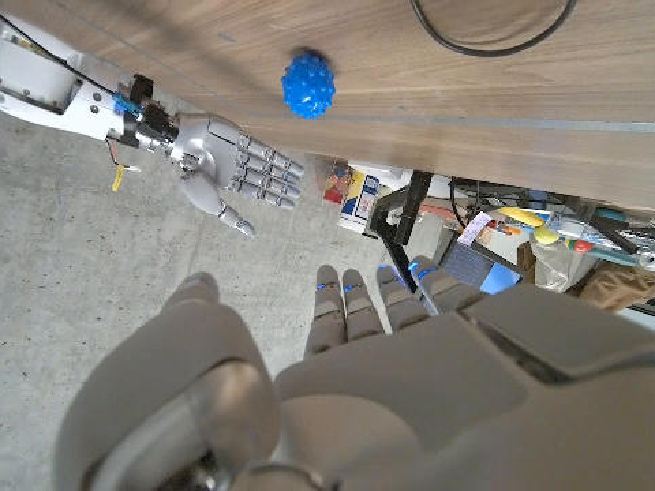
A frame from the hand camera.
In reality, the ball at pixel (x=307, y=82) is 5 centimetres wide.
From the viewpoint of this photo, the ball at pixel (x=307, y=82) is 32 centimetres away.
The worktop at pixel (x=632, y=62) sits 20 centimetres from the camera.
